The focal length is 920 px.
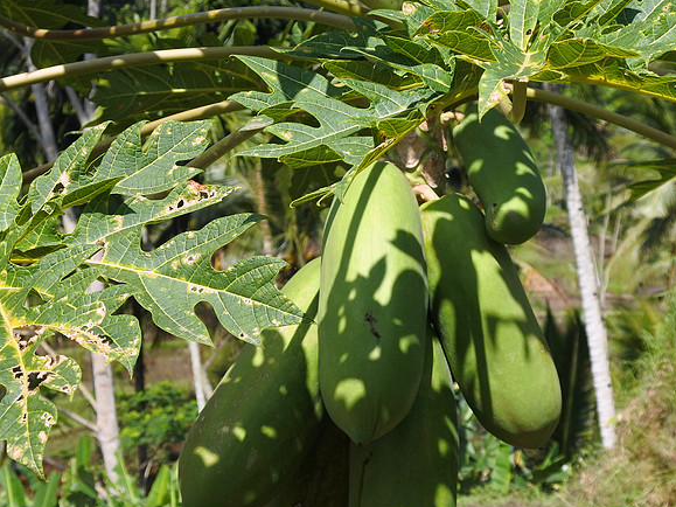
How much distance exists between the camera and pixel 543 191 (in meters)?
1.25

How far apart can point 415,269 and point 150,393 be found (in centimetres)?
1280

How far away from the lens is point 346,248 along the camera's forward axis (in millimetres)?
1136

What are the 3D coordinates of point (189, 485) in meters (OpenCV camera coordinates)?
(-0.19, 0.30, 1.19)

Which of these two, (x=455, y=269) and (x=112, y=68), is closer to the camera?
(x=455, y=269)

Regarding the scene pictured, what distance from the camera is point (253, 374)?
3.98 feet

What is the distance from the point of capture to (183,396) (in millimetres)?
15165

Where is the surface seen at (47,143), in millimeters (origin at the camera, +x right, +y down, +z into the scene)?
(-3017, -1144, 9868)

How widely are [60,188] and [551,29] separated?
0.81 m

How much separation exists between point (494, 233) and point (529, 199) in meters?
0.07

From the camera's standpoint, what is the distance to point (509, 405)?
115 centimetres

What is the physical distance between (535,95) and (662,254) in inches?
629

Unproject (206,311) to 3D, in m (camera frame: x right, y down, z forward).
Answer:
(-1.82, 0.80, 12.86)

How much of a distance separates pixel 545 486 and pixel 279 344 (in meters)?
8.97

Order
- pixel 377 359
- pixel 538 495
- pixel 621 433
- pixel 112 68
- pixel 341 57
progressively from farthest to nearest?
pixel 538 495 > pixel 621 433 > pixel 112 68 > pixel 341 57 > pixel 377 359

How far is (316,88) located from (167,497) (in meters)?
6.60

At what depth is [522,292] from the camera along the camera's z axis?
3.90ft

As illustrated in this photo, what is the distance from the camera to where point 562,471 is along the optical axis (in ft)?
31.2

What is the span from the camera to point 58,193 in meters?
1.33

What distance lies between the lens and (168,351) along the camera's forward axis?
72.5 feet

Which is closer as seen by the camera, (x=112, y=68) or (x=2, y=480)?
(x=112, y=68)

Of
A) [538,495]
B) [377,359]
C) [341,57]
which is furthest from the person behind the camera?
[538,495]

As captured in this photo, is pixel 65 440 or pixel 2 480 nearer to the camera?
pixel 2 480
